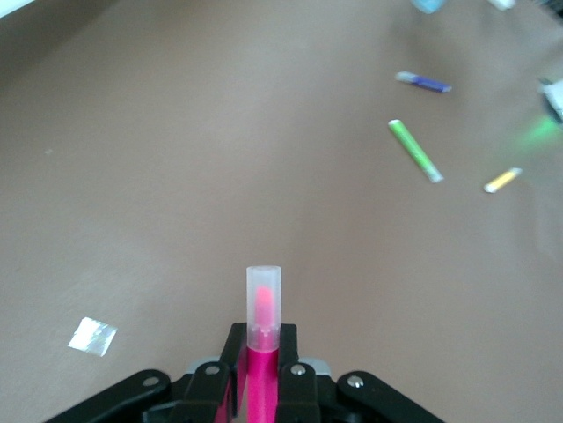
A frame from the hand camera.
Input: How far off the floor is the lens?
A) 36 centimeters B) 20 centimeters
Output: A
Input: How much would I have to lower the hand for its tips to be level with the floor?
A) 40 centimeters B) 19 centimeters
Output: B
